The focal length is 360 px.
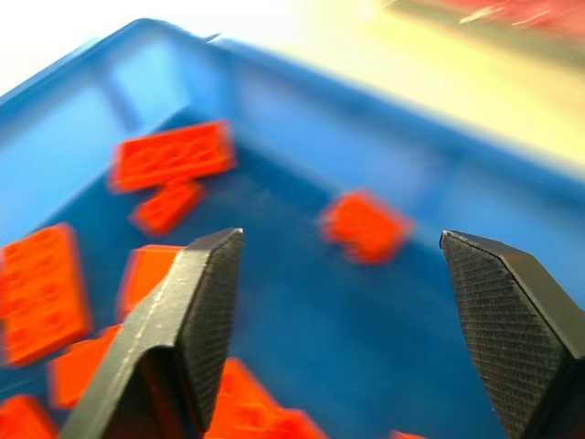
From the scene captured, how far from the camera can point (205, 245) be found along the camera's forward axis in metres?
0.08

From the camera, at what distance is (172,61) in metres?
0.20

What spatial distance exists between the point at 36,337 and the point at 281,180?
13.0cm

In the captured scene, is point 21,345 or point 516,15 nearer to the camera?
point 21,345

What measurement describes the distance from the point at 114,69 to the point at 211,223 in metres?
0.10

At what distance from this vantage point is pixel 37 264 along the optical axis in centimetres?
17.0

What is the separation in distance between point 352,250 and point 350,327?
0.03 metres

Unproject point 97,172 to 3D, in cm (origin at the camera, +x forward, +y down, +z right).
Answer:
(20.8, -2.7, -11.1)

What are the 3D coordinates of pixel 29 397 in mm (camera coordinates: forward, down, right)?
(144, 72, -105)

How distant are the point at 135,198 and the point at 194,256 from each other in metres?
0.14

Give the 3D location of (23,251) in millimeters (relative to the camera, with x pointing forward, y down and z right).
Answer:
(174, 16, -130)

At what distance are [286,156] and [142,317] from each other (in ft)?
0.46

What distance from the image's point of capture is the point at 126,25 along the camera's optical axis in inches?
7.37

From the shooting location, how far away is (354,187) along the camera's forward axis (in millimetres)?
172

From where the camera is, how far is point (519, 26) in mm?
218

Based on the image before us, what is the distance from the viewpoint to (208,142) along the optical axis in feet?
0.65

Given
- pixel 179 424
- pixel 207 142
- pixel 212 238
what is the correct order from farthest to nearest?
1. pixel 207 142
2. pixel 212 238
3. pixel 179 424

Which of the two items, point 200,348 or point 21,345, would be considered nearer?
point 200,348

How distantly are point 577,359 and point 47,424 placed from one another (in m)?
0.17

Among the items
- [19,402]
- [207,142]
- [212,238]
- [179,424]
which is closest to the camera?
[179,424]

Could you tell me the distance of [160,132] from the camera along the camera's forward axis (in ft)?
0.73

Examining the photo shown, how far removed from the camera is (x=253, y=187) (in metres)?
0.19
